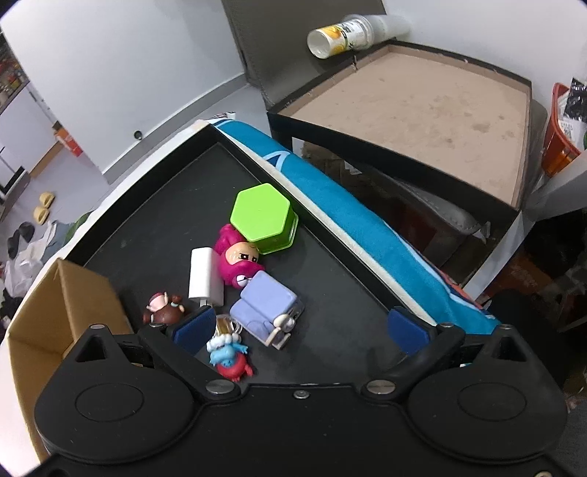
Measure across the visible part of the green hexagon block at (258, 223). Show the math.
Physical size ≈ 4.8 cm
Edge pixels: (244, 237), (286, 198)
Apparent size = √((286 − 244)² + (237 − 198)²) = 57 px
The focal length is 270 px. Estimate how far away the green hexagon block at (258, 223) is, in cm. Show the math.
Depth = focal length × physical size / apparent size = 270 × 4.8 / 57 = 22.7 cm
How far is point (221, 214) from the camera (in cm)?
29.8
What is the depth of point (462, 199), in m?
0.25
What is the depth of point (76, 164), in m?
1.34
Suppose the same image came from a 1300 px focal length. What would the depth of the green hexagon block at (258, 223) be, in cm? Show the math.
Depth = focal length × physical size / apparent size = 1300 × 4.8 / 57 = 109.5 cm
